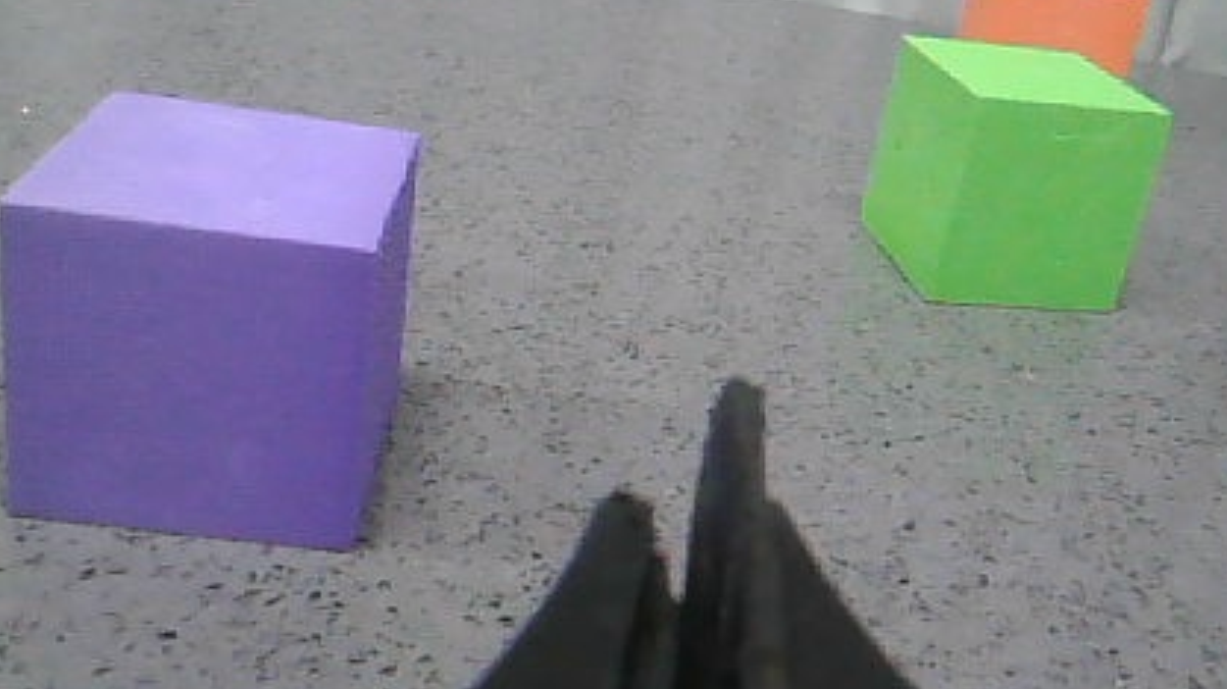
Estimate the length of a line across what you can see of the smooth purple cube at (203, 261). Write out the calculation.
Real size ≈ 8.2 cm
Edges: (174, 531), (221, 106)
Size in the image = √((221 - 174)² + (531 - 106)²) = 428 px
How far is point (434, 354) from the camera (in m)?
0.332
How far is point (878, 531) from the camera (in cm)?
29.4
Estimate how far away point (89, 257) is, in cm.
23.4
